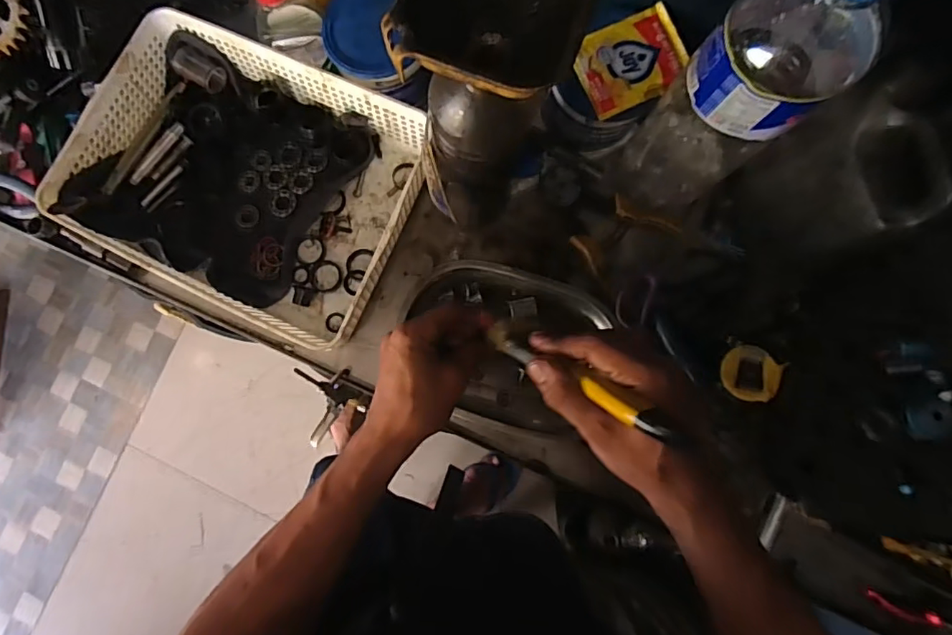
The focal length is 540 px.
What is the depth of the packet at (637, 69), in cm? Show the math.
Edge pixels: (580, 85), (681, 39)
Physical span ≈ 10.0 cm
Span in the image = √((681 − 580)² + (85 − 39)²) = 111 px
Distance from the camera = focal length × physical span ÷ span in the image = 540 × 10.0 ÷ 111 = 48.6 cm
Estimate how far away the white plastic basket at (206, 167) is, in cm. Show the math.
Edge pixels: (80, 115), (393, 251)
Physical span ≈ 35.2 cm
Span in the image = √((393 − 80)² + (251 − 115)²) = 341 px
Distance from the camera = focal length × physical span ÷ span in the image = 540 × 35.2 ÷ 341 = 55.7 cm
